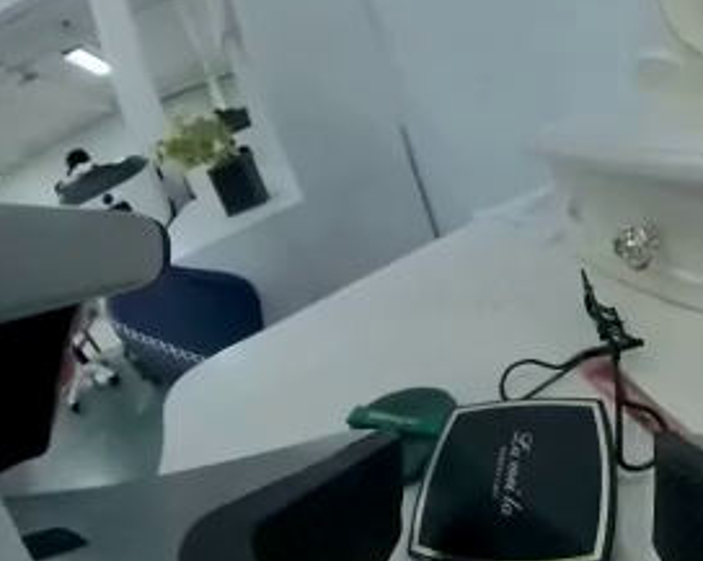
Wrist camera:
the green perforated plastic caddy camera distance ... Green perforated plastic caddy not visible.
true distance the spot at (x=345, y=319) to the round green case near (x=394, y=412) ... 5.2 inches.
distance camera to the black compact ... 4.4 inches.
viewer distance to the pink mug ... Not in frame.
